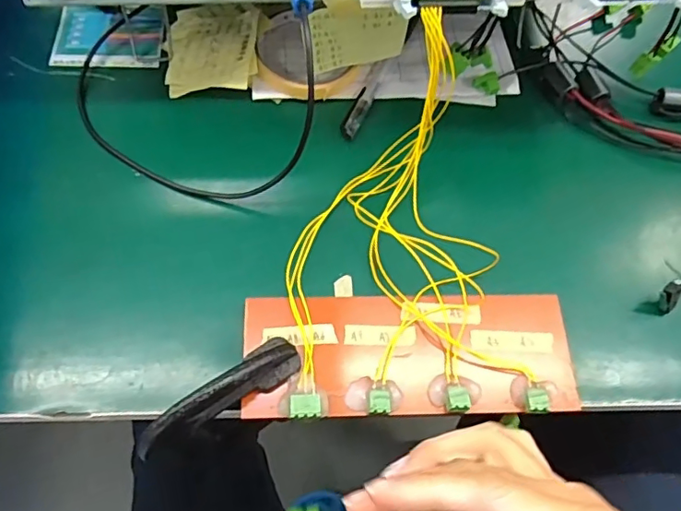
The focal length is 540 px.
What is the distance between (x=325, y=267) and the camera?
36.4cm

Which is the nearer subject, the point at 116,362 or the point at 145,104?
the point at 116,362

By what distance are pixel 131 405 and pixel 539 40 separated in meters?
0.412

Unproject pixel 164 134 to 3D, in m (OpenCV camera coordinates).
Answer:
(-0.132, -0.091, 0.405)

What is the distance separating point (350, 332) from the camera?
1.077ft

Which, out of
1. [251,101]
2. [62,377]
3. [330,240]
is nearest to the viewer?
[62,377]

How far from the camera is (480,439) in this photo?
0.840 ft

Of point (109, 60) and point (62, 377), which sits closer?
point (62, 377)

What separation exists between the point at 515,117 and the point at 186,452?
39.3 cm

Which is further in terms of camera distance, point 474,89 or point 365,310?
point 474,89

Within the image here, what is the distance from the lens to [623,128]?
0.408 m

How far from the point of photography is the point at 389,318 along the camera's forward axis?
336mm

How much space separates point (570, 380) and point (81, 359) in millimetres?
294

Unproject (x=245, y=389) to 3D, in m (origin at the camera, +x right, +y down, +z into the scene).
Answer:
(-0.054, 0.076, 0.305)

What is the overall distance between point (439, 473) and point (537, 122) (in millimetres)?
311

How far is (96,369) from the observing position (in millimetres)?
324

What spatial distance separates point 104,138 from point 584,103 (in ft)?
1.185

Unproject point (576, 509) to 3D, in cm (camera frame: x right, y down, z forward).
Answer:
(9.3, 10.1, 21.4)

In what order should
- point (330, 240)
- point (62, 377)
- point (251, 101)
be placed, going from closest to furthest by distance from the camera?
point (62, 377), point (330, 240), point (251, 101)

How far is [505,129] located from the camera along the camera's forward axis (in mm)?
445

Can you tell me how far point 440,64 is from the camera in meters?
0.306

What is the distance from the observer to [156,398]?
1.028 feet

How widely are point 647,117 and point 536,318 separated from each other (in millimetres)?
208
